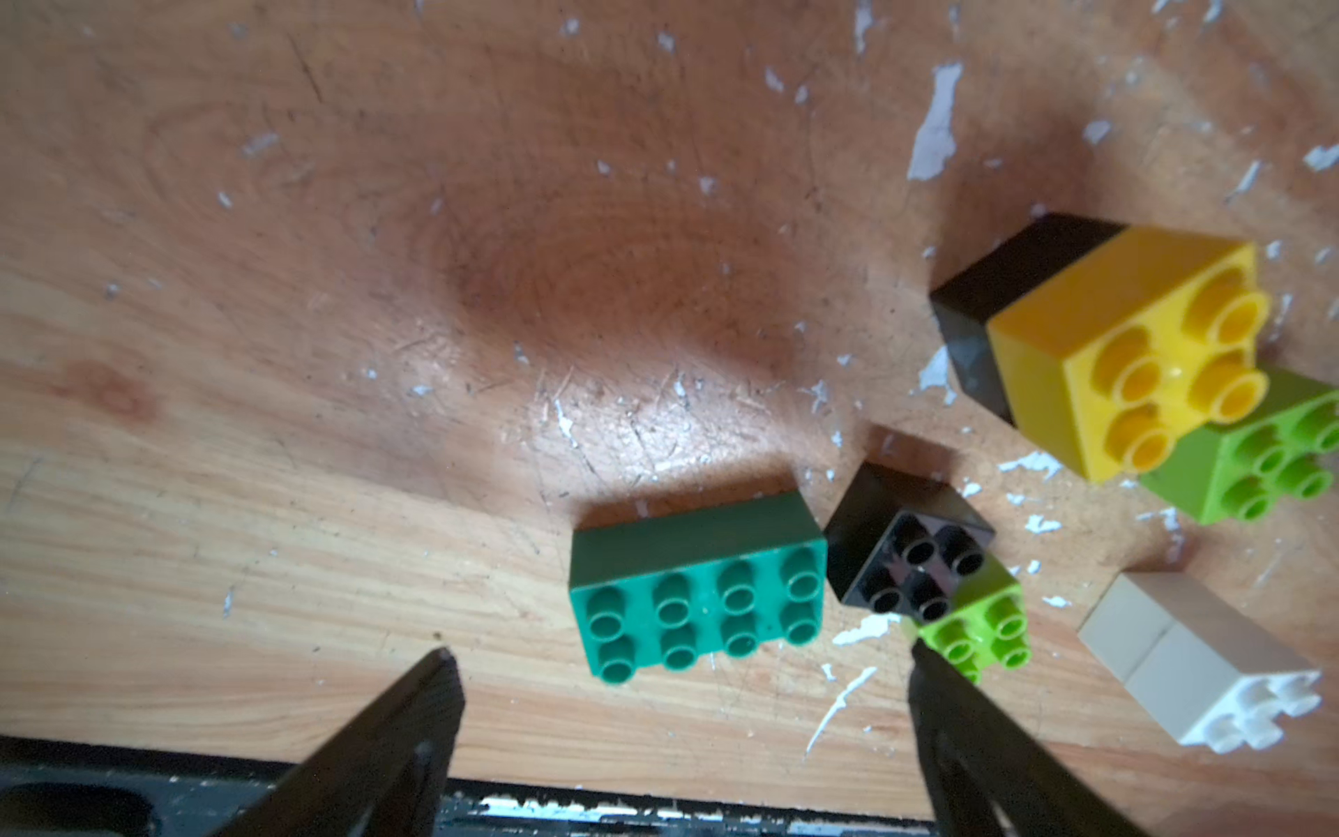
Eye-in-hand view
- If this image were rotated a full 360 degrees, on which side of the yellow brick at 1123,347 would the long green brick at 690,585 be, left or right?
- left
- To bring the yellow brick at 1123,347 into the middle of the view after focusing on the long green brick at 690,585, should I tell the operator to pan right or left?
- right
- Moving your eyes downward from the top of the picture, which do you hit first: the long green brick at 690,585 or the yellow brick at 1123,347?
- the yellow brick
